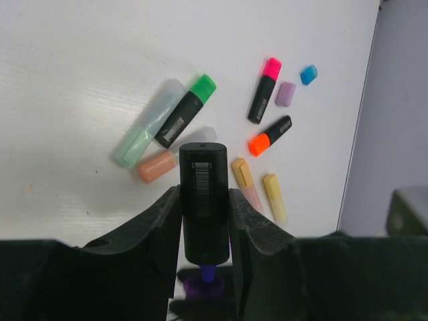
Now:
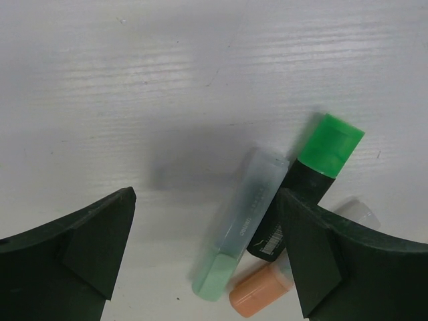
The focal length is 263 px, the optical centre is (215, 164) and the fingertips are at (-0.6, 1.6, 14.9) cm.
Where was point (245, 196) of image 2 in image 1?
[164, 99]
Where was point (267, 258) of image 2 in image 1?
[165, 144]
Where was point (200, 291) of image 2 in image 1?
[124, 156]
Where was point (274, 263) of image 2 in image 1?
[169, 148]
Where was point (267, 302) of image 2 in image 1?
[162, 173]
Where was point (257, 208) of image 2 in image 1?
[169, 107]
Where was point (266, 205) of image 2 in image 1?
[173, 107]
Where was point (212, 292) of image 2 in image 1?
[131, 159]
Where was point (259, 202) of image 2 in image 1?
[170, 104]
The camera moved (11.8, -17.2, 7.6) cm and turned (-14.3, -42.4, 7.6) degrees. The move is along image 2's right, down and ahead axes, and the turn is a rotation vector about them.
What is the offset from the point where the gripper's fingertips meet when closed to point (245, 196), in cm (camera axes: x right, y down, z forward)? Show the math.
In image 1: (164, 99)
Lens distortion: small
Without the rotation = (164, 99) rotated by (14.3, 42.4, -7.6) degrees = (365, -1)
Shift in y = -1 - 196 = -197 px
Pixels from centre = -1 - 164 = -165 px
Depth = (focal length · move down - pixels from centre · move ahead) / shift = (263 · (-17.2) - (-165) · 7.6) / (-197) = (-4523.6 - (-1254)) / (-197) = -3269.6 / (-197) = 16.6 cm
Right of the camera = (x - centre x) · depth / focal length = (245 - 215) · 16.6 / 263 = 1.9 cm
Down from the camera = (y - centre y) · depth / focal length = (196 - 164) · 16.6 / 263 = 2.0 cm
From the fingertips = (right, down, depth) - fingertips = (1.9, 2.0, 16.6) - (-0.6, 1.6, 14.9) = (2.5, 0.4, 1.7) cm
Is that point where the fingertips would close? maybe
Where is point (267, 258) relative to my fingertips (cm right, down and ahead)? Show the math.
In image 1: (165, 144)
Lens distortion: small
Without the rotation = (165, 144) rotated by (14.3, 42.4, -7.6) degrees = (372, 56)
Shift in y = 56 - 258 = -202 px
Pixels from centre = 56 - 164 = -108 px
Depth = (focal length · move down - pixels from centre · move ahead) / shift = (263 · (-17.2) - (-108) · 7.6) / (-202) = (-4523.6 - (-820.8)) / (-202) = -3702.8 / (-202) = 18.3 cm
Right of the camera = (x - centre x) · depth / focal length = (267 - 215) · 18.3 / 263 = 3.6 cm
Down from the camera = (y - centre y) · depth / focal length = (258 - 164) · 18.3 / 263 = 6.5 cm
From the fingertips = (right, down, depth) - fingertips = (3.6, 6.5, 18.3) - (-0.6, 1.6, 14.9) = (4.2, 4.9, 3.4) cm
Is that point where the fingertips would close? no
